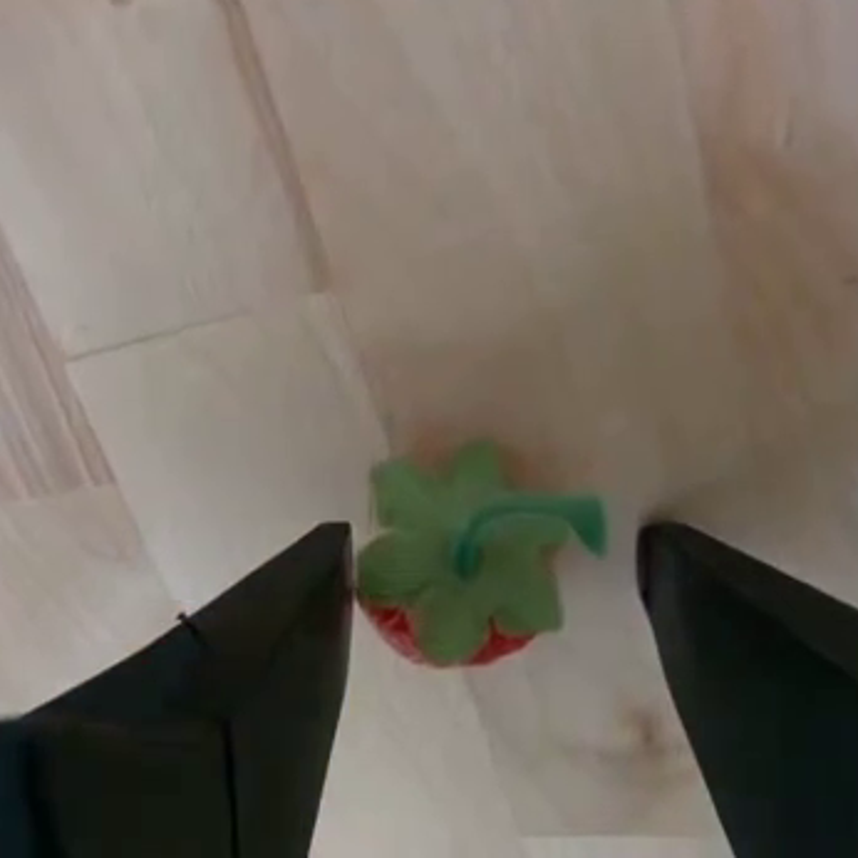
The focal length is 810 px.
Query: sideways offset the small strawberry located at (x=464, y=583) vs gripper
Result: 0.5 centimetres to the left.
